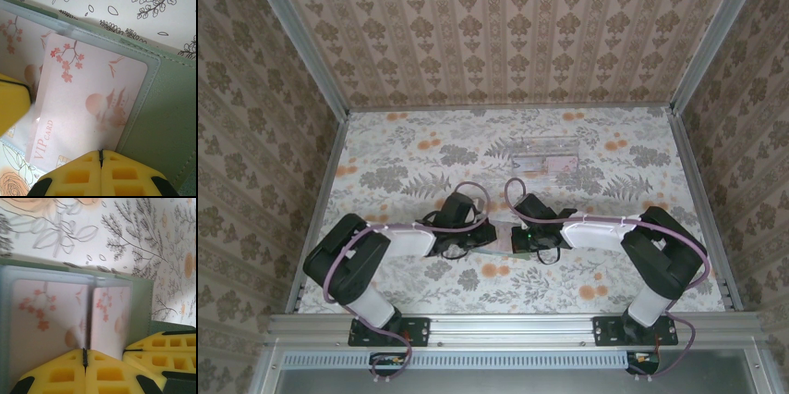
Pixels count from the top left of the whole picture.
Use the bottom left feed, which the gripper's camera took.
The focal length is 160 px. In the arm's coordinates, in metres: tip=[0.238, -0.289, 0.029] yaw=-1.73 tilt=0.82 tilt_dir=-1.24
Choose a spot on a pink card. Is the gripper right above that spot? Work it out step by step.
Pink card: pixel (47, 323)
Where the gripper would land: (69, 350)
Offset right in the image ≈ -0.022 m
Offset up in the image ≈ 0.024 m
Image right, in the arm's axes = (cos(yaw), sin(yaw)) = (cos(-1.73), sin(-1.73)) = (-0.159, -0.987)
Image up, in the arm's axes = (-sin(yaw), cos(yaw)) = (0.987, -0.159)
Move = offset right × image right + offset up × image up = -0.022 × (-0.159, -0.987) + 0.024 × (0.987, -0.159) = (0.027, 0.018) m
New position = tip + move = (0.238, -0.289) + (0.027, 0.018) = (0.265, -0.271) m
Distance to move = √(0.027² + 0.018²) = 0.032 m
Lined up (within 0.02 m)? 0.032 ≥ 0.02, so no
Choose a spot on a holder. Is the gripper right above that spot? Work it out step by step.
Holder: pixel (141, 306)
Where the gripper would land: (69, 350)
Offset right in the image ≈ 0.080 m
Offset up in the image ≈ 0.020 m
Image right, in the arm's axes = (cos(yaw), sin(yaw)) = (cos(-1.73), sin(-1.73)) = (-0.159, -0.987)
Image up, in the arm's axes = (-sin(yaw), cos(yaw)) = (0.987, -0.159)
Move = offset right × image right + offset up × image up = 0.080 × (-0.159, -0.987) + 0.020 × (0.987, -0.159) = (0.007, -0.082) m
New position = tip + move = (0.238, -0.289) + (0.007, -0.082) = (0.245, -0.371) m
Distance to move = √(0.007² + (-0.082)²) = 0.082 m
Lined up (within 0.02 m)? 0.082 ≥ 0.02, so no
